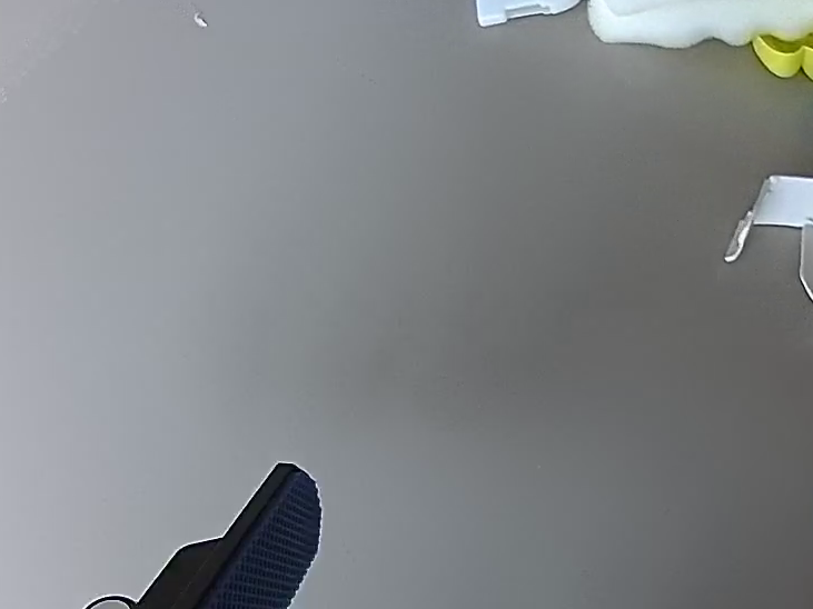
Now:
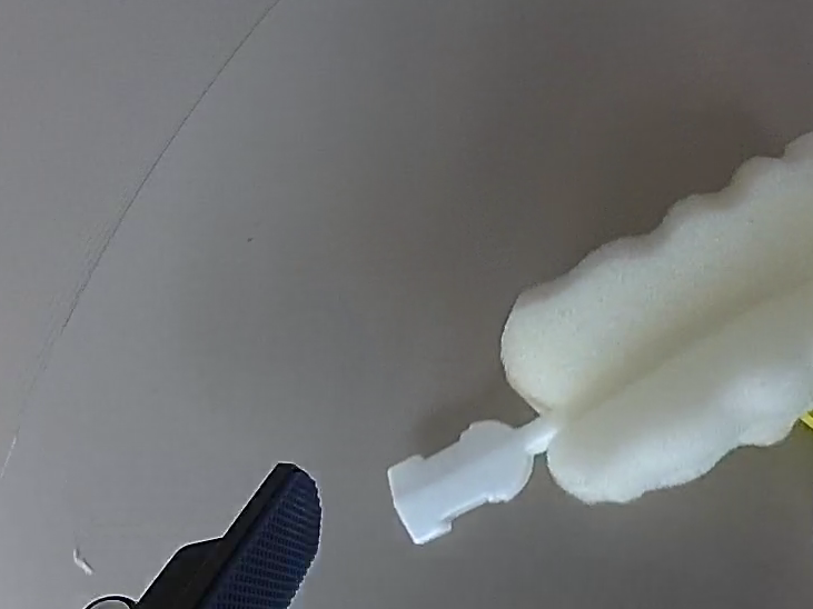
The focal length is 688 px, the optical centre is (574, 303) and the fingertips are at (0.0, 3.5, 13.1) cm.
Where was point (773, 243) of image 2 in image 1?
out of view
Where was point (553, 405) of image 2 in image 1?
out of view
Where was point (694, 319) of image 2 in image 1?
out of view
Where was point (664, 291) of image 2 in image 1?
out of view
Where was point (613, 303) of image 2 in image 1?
out of view
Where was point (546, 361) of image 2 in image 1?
out of view
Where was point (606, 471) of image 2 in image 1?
[625, 18]
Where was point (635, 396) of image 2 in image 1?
out of view
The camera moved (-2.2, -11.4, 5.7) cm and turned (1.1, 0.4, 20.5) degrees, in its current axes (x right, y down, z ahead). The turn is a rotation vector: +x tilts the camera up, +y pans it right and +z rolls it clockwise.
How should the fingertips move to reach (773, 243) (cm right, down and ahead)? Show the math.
Match in image 1: out of view, so can't triangulate
Estimated depth ≈ 11.9 cm
Right of the camera = (x - centre x) · depth / focal length = (773 - 574) · 11.9 / 688 = 3.4 cm
Down from the camera = (y - centre y) · depth / focal length = (243 - 303) · 11.9 / 688 = -1.0 cm
From the fingertips = (right, down, depth) - fingertips = (3.4, -1.0, 11.9) - (0.0, 3.5, 13.1) = (3.4, -4.5, -1.2) cm
Would the fingertips close on that exact spot? no
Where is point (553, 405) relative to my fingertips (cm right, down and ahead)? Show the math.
Match in image 1: out of view, so can't triangulate
Estimated depth ≈ 12.9 cm
Right of the camera = (x - centre x) · depth / focal length = (553 - 574) · 12.9 / 688 = -0.4 cm
Down from the camera = (y - centre y) · depth / focal length = (405 - 303) · 12.9 / 688 = 1.9 cm
From the fingertips = (right, down, depth) - fingertips = (-0.4, 1.9, 12.9) - (0.0, 3.5, 13.1) = (-0.4, -1.6, -0.2) cm
Would the fingertips close on that exact spot? maybe
